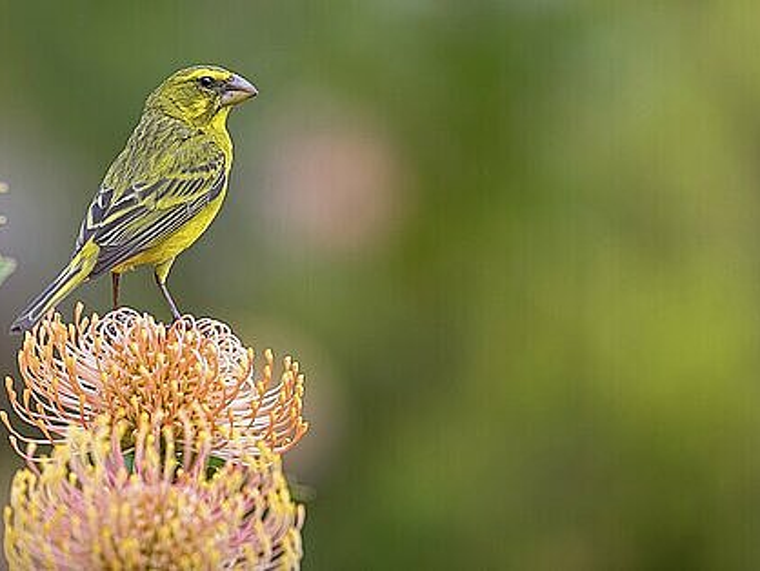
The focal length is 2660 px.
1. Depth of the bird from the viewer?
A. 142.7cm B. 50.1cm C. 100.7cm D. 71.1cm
C.
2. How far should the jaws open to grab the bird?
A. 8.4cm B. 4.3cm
B.
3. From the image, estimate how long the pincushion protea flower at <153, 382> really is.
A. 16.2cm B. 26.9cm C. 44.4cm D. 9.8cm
D.
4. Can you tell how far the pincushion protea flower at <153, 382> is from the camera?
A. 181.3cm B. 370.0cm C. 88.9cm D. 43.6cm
C.
